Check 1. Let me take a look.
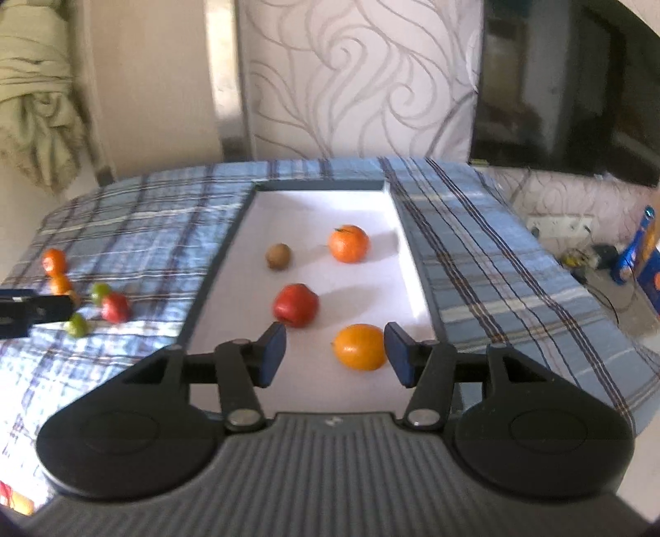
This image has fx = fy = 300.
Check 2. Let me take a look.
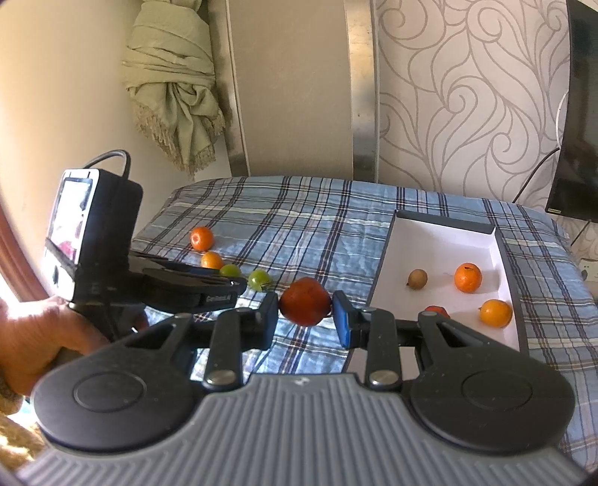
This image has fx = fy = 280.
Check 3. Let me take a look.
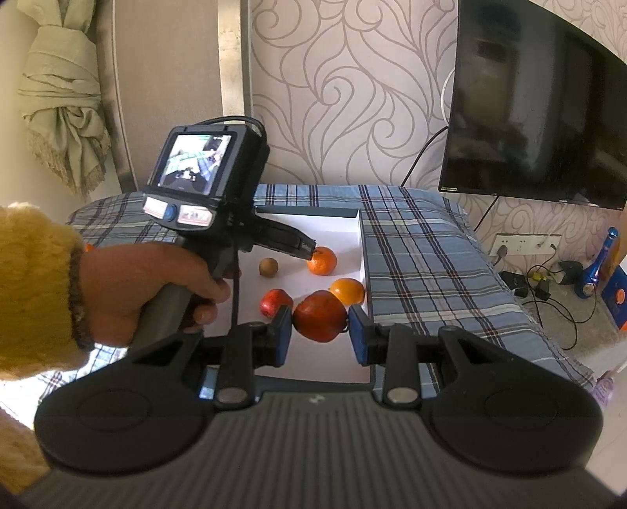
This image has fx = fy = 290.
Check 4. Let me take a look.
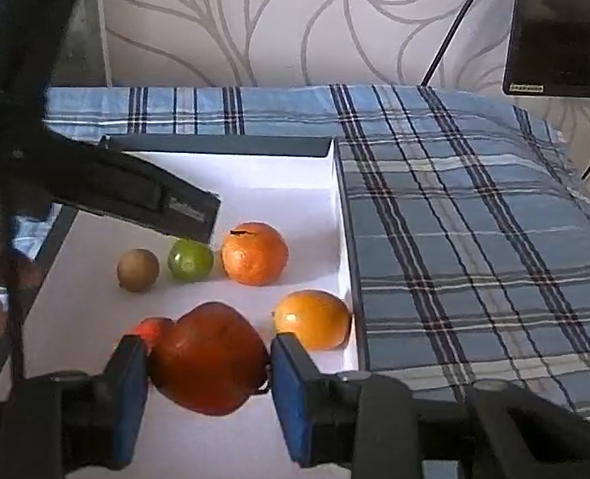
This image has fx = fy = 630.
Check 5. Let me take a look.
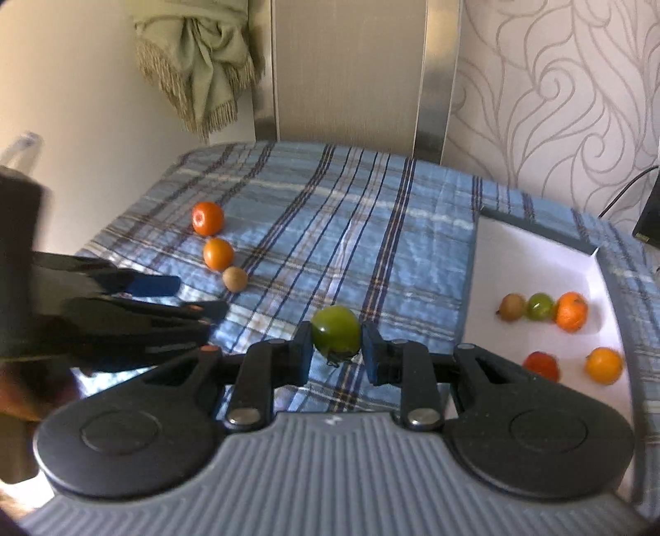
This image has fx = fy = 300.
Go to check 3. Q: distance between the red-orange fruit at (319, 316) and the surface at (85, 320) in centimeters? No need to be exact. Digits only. 13
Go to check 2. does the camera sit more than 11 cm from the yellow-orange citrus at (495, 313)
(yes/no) yes
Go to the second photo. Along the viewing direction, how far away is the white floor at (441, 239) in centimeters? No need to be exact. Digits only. 39
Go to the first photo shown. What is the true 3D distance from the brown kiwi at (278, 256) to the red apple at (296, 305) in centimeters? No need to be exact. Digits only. 8
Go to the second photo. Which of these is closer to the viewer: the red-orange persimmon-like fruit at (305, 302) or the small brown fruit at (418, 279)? red-orange persimmon-like fruit
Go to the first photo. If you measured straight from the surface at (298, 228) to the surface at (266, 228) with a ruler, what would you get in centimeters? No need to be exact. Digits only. 4
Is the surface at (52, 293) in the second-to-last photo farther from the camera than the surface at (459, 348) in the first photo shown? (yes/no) yes
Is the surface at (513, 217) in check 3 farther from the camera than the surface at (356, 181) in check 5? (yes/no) yes
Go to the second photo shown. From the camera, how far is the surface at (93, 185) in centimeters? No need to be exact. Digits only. 11
